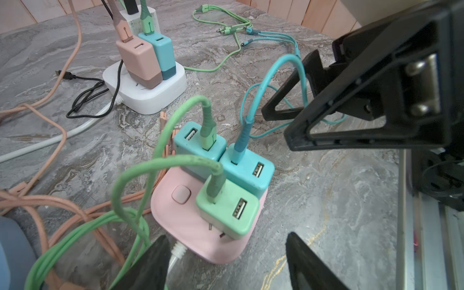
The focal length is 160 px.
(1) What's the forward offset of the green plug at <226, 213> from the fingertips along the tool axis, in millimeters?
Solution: 16 millimeters more.
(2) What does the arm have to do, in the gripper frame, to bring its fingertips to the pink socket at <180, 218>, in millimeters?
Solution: It's 41 millimeters to the left, 29 millimeters down and 43 millimeters forward in the gripper's frame.
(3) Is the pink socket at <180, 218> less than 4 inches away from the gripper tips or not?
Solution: Yep
